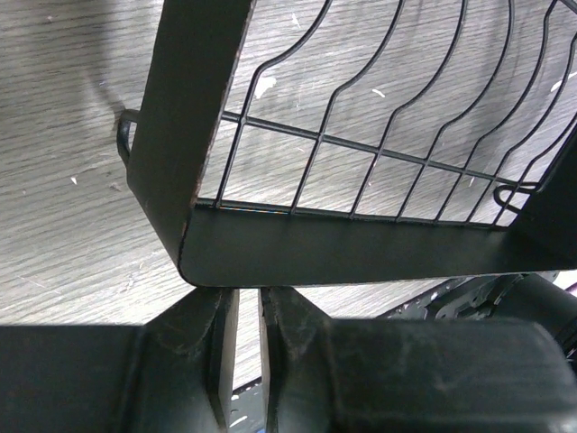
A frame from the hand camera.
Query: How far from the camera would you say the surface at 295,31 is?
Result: About 0.156 m
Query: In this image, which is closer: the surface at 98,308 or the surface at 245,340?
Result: The surface at 98,308
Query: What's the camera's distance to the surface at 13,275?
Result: About 0.139 m
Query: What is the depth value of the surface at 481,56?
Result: About 0.224 m
